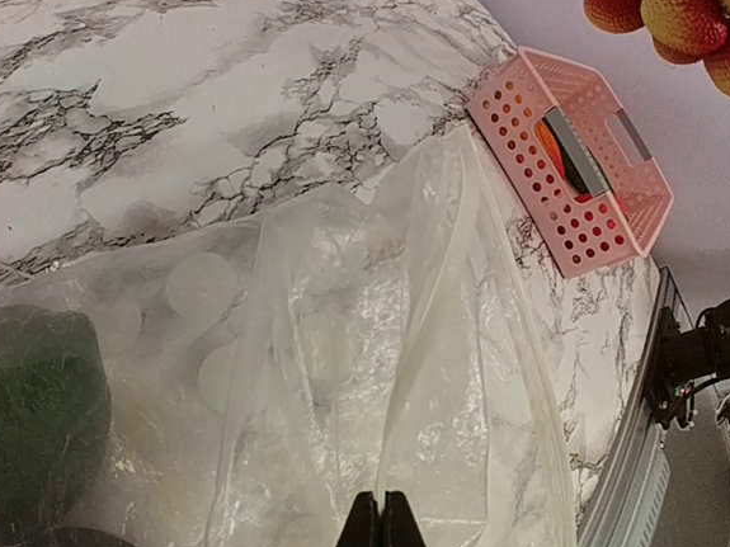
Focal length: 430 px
| the spot at (210,224) range from camera | 20.2 cm |
| the spot at (460,336) depth (from camera) | 26.0 cm |
| the spot at (189,201) depth from viewpoint | 20.0 cm |
| depth reading for the spot at (610,158) | 52.0 cm |
| the spot at (135,277) z distance from camera | 17.2 cm |
